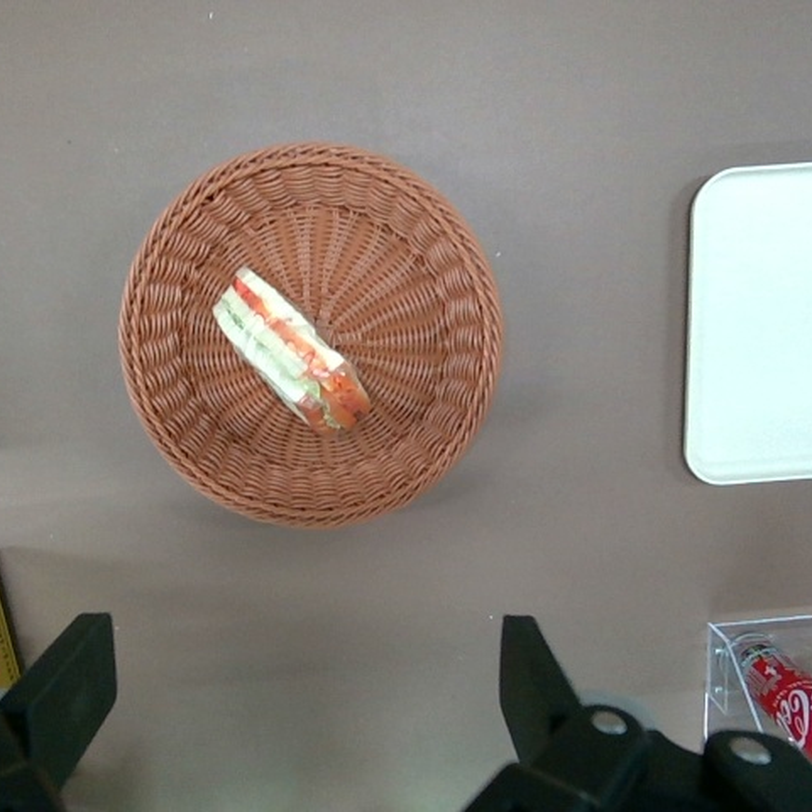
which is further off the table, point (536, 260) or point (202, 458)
Point (202, 458).

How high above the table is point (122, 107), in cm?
0 centimeters.

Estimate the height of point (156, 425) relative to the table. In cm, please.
6 centimeters.

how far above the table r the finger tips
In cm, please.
40 centimeters.

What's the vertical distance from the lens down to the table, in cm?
55 centimeters.

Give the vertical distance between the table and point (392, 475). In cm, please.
4 centimeters.

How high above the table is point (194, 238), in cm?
3 centimeters.

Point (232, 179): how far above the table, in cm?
5 centimeters.

